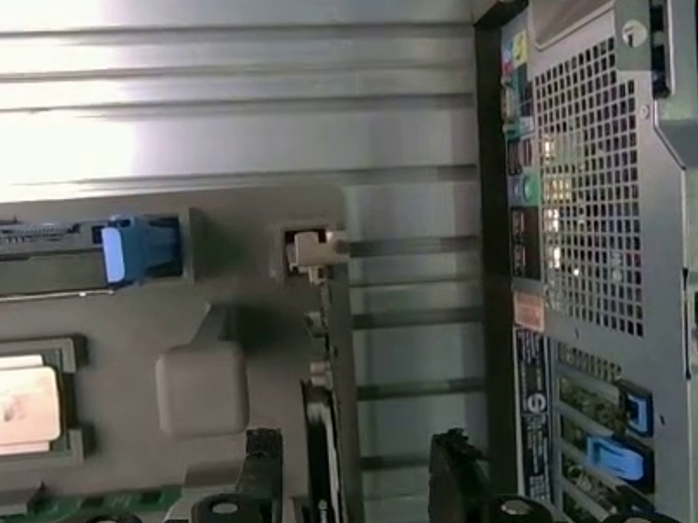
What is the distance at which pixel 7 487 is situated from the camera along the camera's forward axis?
0.347 m

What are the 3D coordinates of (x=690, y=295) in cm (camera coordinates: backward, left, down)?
(-22.0, -10.9, 1.1)

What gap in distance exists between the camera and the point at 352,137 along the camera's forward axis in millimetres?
373

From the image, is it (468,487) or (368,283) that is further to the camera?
(368,283)

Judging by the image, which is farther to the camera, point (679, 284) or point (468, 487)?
point (679, 284)

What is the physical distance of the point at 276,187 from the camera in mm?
364

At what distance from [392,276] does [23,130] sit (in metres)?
0.213

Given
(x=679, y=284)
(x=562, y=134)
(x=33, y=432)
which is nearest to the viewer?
(x=679, y=284)

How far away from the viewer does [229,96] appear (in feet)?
1.193

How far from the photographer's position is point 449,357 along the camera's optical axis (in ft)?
1.265

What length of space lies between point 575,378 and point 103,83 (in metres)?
0.284

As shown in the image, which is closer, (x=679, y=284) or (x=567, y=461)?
(x=679, y=284)

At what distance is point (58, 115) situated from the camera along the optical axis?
35.5 cm

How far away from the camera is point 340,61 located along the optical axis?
0.370 metres

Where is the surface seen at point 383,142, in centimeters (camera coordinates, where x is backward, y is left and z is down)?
(-37.5, -1.9, -6.5)

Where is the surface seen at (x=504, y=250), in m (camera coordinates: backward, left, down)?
(-0.368, -0.083, -0.006)

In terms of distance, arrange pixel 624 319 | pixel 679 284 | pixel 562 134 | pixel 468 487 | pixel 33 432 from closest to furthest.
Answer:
pixel 468 487 → pixel 679 284 → pixel 624 319 → pixel 562 134 → pixel 33 432

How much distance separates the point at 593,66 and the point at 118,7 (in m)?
0.242

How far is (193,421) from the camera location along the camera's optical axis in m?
0.224

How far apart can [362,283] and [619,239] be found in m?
0.153

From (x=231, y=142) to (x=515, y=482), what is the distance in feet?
0.790

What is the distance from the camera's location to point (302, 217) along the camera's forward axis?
366 mm

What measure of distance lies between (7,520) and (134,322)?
11.2 centimetres
